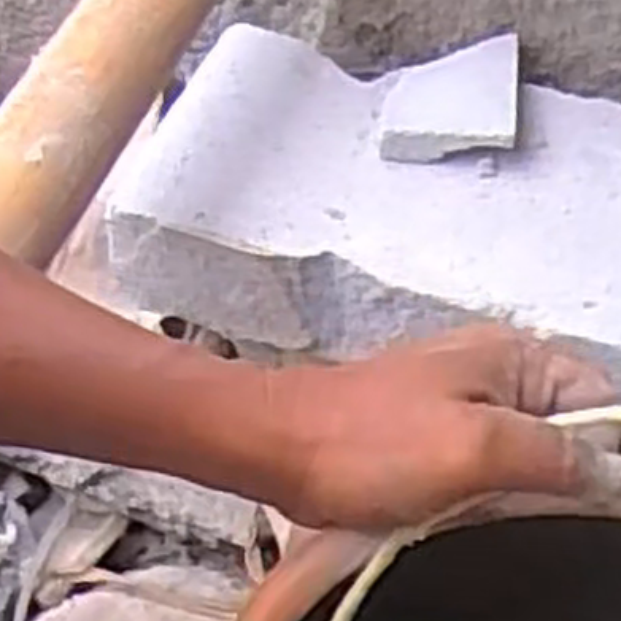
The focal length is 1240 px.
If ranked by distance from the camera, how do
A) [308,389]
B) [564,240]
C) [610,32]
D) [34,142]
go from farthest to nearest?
1. [610,32]
2. [564,240]
3. [34,142]
4. [308,389]

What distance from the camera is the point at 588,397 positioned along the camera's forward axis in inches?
16.65

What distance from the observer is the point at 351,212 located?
67.0cm

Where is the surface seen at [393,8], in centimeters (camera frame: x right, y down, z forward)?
(5.1, -18.9, 77.4)

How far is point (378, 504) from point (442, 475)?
0.025 metres

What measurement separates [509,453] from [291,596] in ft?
0.329

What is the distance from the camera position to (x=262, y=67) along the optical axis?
74.1 centimetres

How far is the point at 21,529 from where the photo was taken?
2.458 feet

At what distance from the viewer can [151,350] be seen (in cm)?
40.4

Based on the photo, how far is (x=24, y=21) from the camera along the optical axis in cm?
81.0

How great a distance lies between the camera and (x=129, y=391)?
1.322 ft

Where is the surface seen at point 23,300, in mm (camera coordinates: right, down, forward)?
(-95, -3, 405)

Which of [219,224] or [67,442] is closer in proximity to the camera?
[67,442]

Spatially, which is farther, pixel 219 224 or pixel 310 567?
pixel 219 224

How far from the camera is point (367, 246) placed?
65.3cm

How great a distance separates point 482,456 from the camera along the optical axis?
38.5cm

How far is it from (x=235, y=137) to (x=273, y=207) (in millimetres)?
59

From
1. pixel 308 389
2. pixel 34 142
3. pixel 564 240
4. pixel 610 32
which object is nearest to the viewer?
pixel 308 389

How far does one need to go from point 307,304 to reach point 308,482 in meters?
0.269

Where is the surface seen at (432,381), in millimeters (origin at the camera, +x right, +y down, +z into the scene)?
(38, 22, 401)

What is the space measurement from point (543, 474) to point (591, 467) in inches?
0.90

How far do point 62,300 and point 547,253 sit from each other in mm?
316
